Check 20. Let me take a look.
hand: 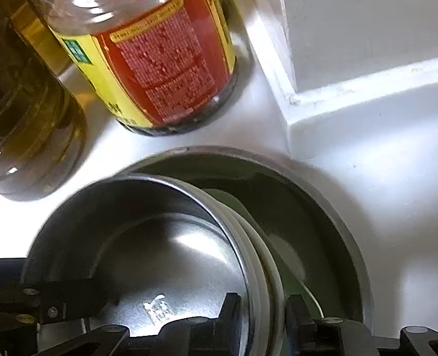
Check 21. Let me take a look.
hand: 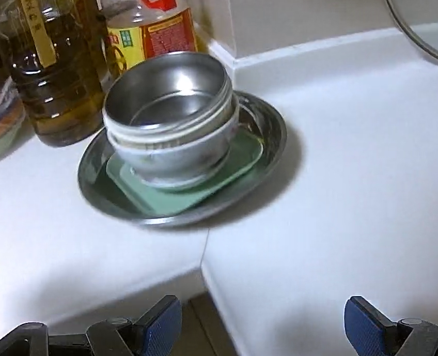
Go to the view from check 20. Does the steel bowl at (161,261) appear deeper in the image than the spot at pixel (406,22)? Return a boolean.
false
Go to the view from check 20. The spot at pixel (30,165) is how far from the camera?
27.2 centimetres
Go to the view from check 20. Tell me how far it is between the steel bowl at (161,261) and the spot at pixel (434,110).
19.9 centimetres
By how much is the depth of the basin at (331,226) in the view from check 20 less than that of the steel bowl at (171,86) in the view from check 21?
16.2 centimetres
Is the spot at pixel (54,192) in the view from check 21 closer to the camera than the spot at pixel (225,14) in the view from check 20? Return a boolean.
false
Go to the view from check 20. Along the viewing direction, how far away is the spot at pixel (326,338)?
8.8 centimetres
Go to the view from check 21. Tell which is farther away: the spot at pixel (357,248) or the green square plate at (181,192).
the green square plate at (181,192)
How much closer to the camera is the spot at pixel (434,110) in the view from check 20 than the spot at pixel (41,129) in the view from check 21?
22.2 centimetres
